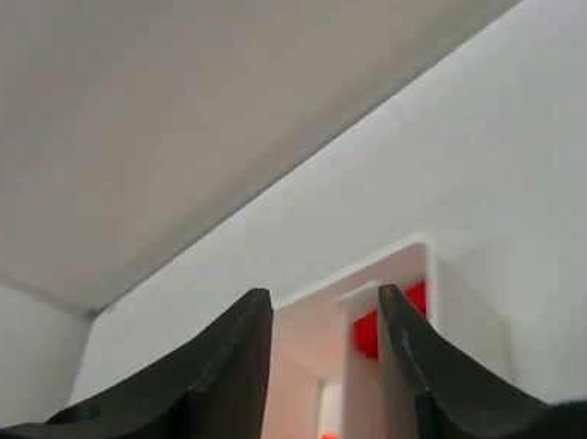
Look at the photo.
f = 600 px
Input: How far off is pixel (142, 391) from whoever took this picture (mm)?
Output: 86
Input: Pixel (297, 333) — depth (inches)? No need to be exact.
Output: 17
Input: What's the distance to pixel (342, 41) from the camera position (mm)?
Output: 599
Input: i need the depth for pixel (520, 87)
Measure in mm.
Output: 470
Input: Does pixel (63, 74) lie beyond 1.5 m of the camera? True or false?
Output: False
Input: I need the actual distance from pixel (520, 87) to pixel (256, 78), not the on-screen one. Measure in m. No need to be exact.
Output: 0.28
